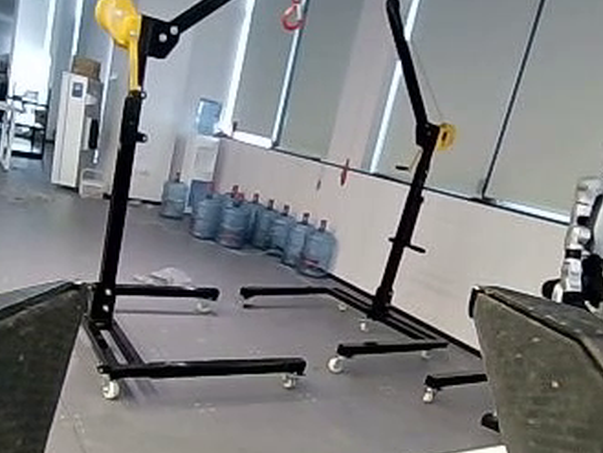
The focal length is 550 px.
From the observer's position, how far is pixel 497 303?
0.09 meters

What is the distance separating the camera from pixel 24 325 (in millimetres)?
79

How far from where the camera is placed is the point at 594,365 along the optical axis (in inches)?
2.61

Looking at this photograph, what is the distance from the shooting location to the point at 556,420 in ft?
0.23

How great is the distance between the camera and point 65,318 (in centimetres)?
9.2

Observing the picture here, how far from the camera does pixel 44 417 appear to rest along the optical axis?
0.09 meters

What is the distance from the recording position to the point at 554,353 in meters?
0.07

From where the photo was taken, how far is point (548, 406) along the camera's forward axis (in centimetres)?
7.3

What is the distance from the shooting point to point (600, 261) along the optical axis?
6.494ft
